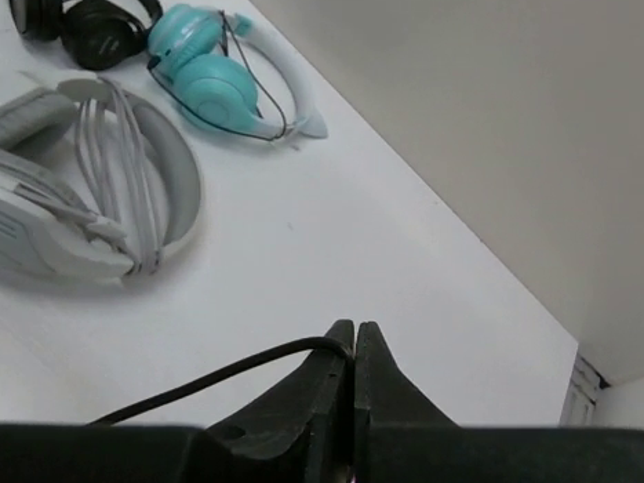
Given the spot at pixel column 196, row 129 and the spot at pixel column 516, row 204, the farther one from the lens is the spot at pixel column 516, row 204.
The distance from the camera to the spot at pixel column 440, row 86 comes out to 70.6 centimetres.
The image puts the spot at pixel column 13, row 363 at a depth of 44.0 centimetres.
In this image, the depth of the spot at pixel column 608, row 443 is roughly 3.1 centimetres.
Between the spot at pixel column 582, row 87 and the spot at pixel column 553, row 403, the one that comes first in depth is the spot at pixel column 582, row 87.
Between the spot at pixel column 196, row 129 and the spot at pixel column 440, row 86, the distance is 31.5 centimetres.
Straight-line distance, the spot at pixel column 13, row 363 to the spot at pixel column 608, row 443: 49.1 centimetres.
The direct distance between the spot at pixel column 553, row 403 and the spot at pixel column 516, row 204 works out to 28.8 centimetres.
